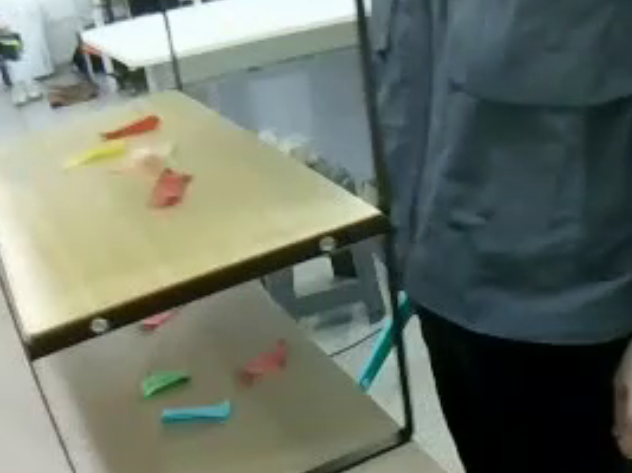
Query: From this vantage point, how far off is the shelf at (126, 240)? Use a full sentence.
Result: The shelf at (126, 240) is at a depth of 49.3 cm.
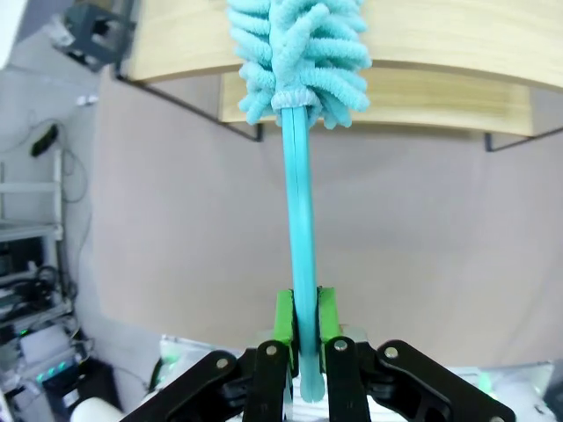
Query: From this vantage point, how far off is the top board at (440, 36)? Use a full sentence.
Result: The top board at (440, 36) is at a depth of 16.2 cm.
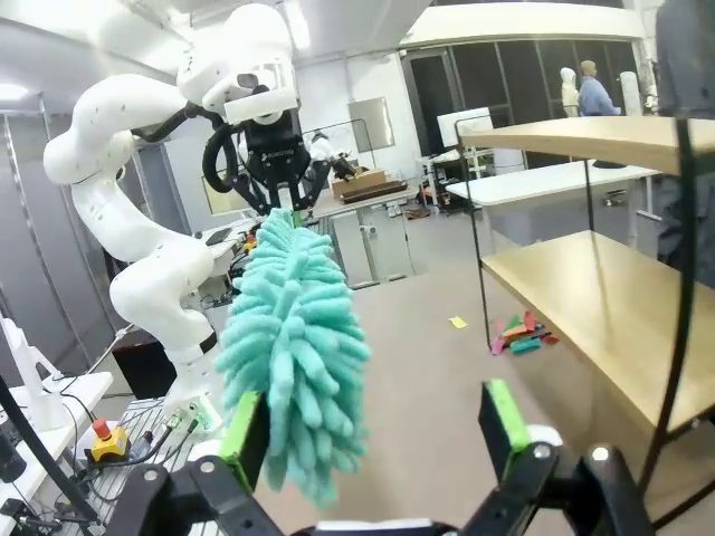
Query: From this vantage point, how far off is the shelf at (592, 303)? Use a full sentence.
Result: The shelf at (592, 303) is at a depth of 37.5 cm.
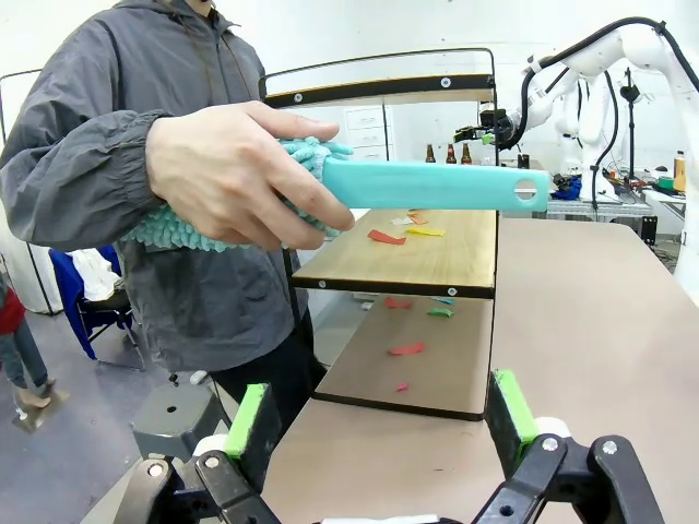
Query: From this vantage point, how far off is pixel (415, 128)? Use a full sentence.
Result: Pixel (415, 128) is at a depth of 318.6 cm.
